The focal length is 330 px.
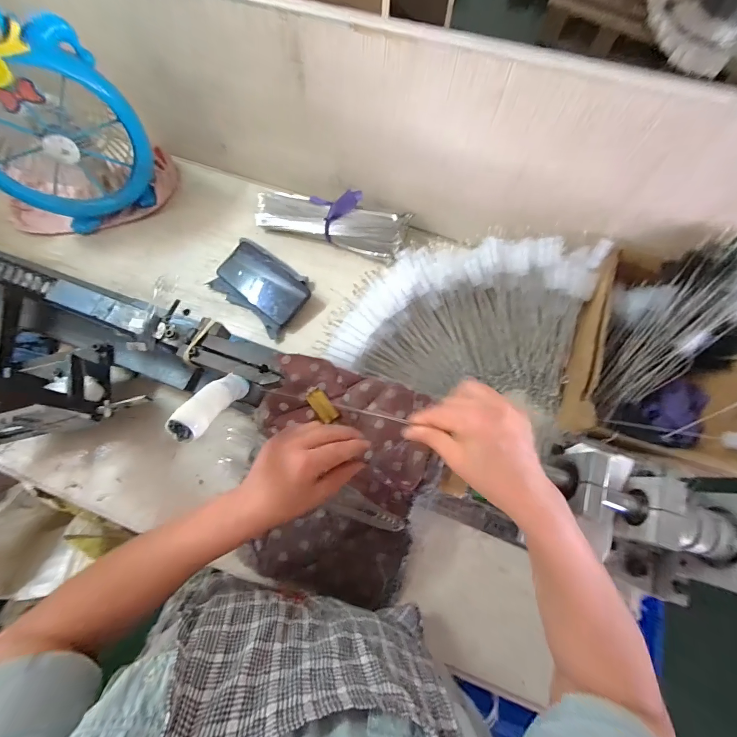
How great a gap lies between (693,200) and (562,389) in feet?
0.908

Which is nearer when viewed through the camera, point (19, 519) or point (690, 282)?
point (690, 282)

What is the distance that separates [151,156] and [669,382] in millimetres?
889

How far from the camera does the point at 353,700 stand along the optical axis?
209 millimetres

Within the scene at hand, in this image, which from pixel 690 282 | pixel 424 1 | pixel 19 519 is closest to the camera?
pixel 690 282

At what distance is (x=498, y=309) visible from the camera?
0.508 m

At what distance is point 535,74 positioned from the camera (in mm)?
351

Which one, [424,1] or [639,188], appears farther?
[424,1]

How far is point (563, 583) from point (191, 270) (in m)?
0.648

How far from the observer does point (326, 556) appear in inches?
17.11

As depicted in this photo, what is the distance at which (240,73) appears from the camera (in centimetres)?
47.2

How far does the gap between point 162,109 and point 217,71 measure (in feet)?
0.538

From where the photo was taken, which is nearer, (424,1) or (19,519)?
(19,519)

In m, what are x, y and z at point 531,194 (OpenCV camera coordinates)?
(0.233, -0.250, 0.470)

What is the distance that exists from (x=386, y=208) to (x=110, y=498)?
0.630m

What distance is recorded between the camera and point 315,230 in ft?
1.915

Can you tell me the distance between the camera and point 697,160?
36.4cm

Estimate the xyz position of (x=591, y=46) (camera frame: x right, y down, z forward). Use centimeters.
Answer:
(130.2, -188.0, 191.5)

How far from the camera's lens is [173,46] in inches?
18.52

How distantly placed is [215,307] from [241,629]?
45.5 centimetres

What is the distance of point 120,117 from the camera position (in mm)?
503

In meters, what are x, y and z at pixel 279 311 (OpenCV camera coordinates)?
(-0.143, -0.092, 0.527)

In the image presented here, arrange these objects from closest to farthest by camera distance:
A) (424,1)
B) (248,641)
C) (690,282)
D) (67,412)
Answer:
(248,641), (67,412), (690,282), (424,1)
